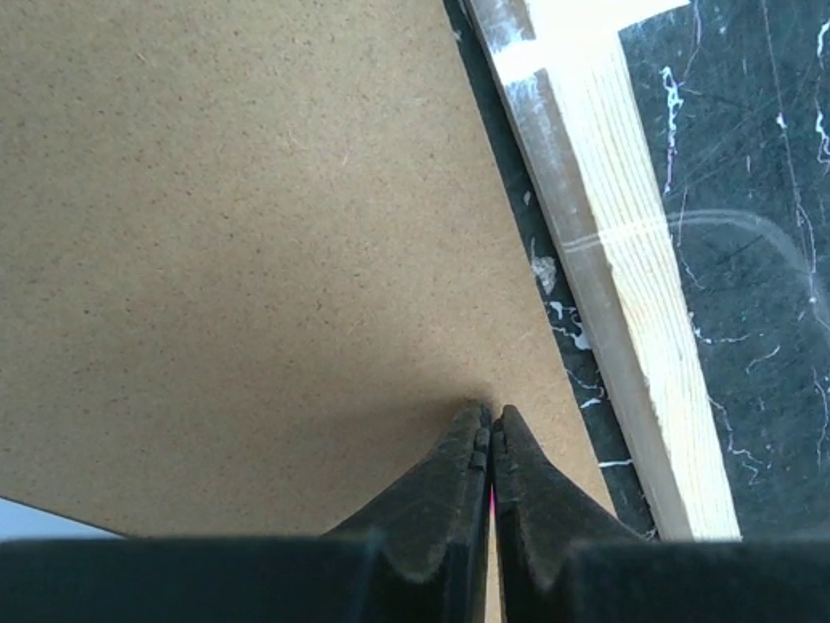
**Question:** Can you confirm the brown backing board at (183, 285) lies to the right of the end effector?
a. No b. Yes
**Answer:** a. No

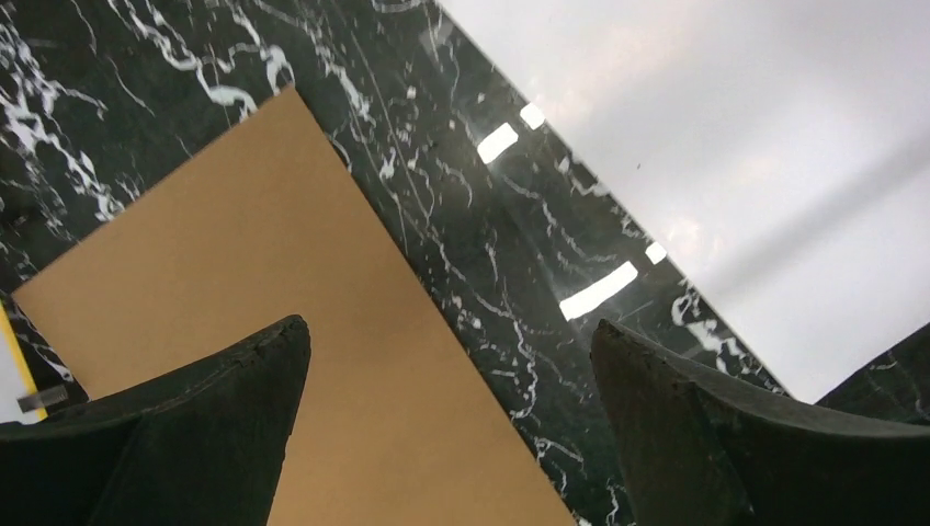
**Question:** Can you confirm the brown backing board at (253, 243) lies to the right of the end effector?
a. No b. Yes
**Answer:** a. No

